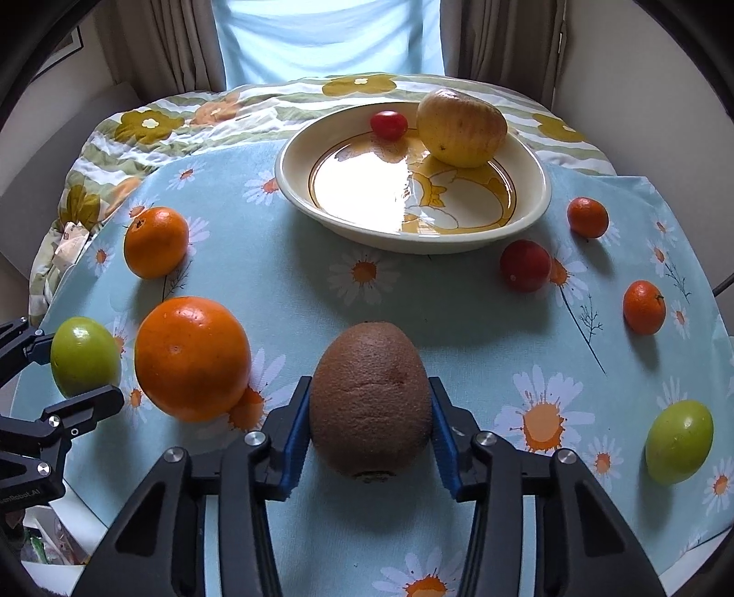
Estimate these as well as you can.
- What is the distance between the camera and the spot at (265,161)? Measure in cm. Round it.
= 24
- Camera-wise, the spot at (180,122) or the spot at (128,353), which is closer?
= spot at (128,353)
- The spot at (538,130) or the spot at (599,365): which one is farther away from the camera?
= spot at (538,130)
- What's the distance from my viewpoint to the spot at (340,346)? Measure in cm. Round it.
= 11
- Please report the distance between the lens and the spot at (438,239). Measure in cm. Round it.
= 13
